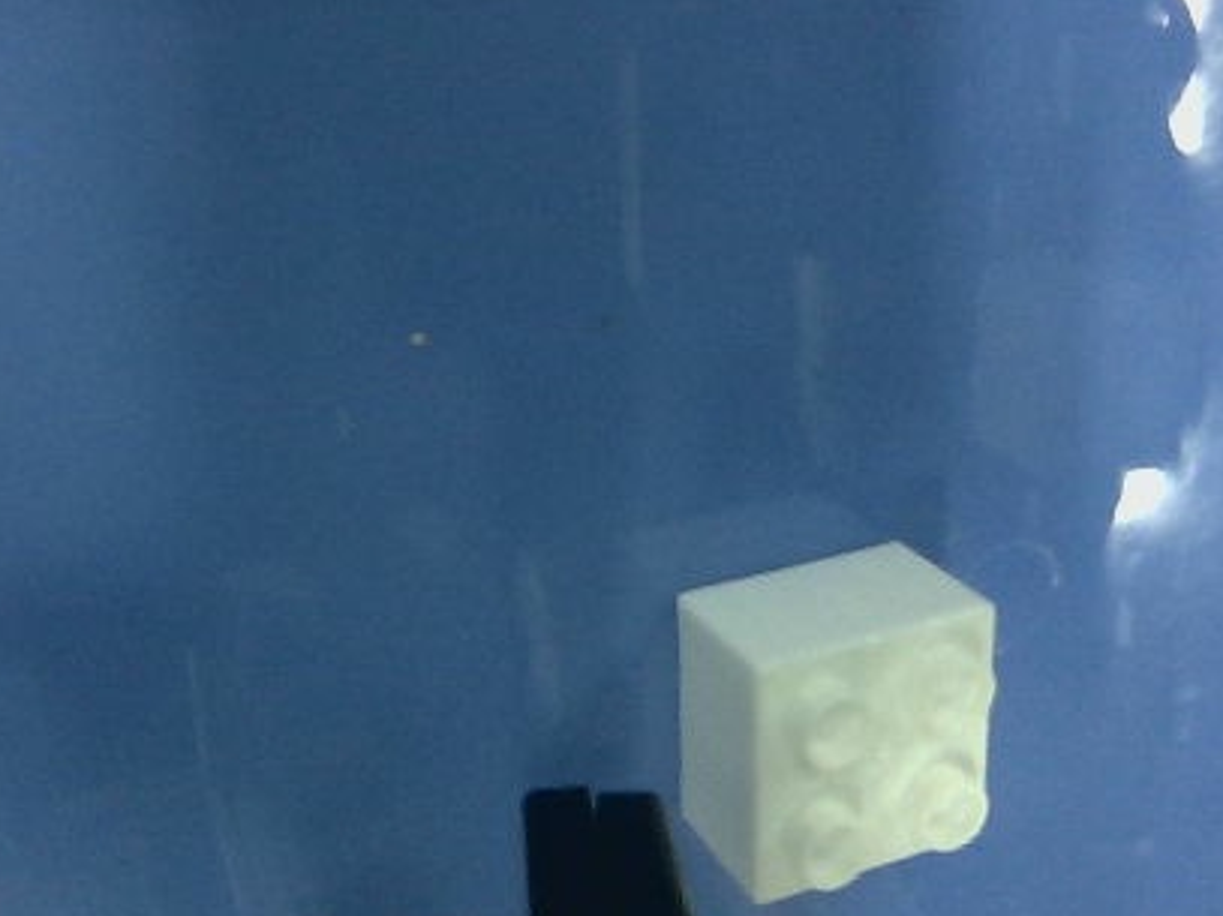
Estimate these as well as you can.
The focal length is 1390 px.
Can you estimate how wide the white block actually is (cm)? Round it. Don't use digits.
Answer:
Four centimetres.
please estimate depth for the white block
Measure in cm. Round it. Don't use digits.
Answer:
Sixteen centimetres.
